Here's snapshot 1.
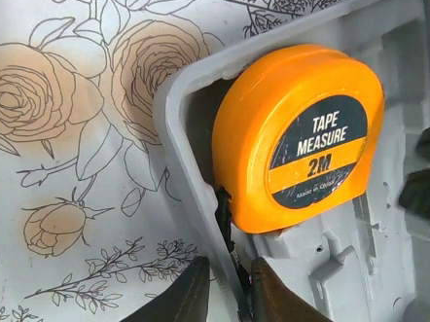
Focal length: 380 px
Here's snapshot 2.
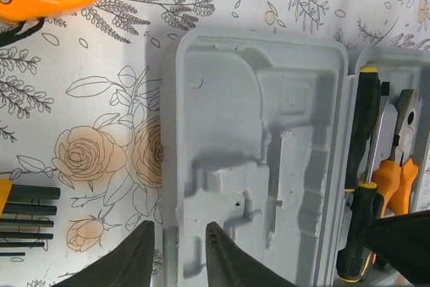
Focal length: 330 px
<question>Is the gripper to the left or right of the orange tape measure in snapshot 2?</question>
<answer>right</answer>
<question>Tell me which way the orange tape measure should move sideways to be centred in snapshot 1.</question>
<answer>left</answer>
